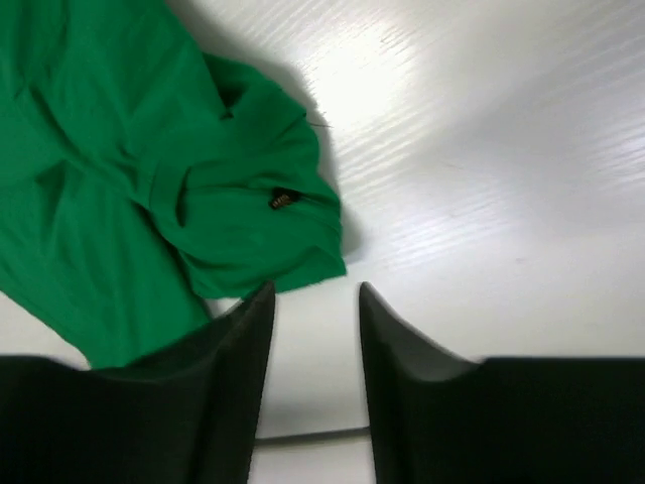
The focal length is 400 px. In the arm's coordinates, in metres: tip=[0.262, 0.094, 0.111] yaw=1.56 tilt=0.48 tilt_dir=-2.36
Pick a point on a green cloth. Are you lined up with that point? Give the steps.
Green cloth: pixel (148, 146)
Going straight down, the gripper lands at: (385, 186)
Error right in the image ~ -0.145 m
Error up in the image ~ 0.016 m
Image right, in the arm's axes = (cos(yaw), sin(yaw)) = (cos(1.56), sin(1.56)) = (0.011, 1.000)
Image up, in the arm's axes = (-sin(yaw), cos(yaw)) = (-1.000, 0.011)
Move = error right * image right + error up * image up = -0.145 * (0.011, 1.000) + 0.016 * (-1.000, 0.011) = (-0.018, -0.145) m
Goal = tip + move = (0.262, 0.094) + (-0.018, -0.145) = (0.244, -0.051) m
Distance to move = sqrt((-0.018)**2 + (-0.145)**2) = 0.146 m
Lined up (within 0.02 m)? 0.146 >= 0.02, so no
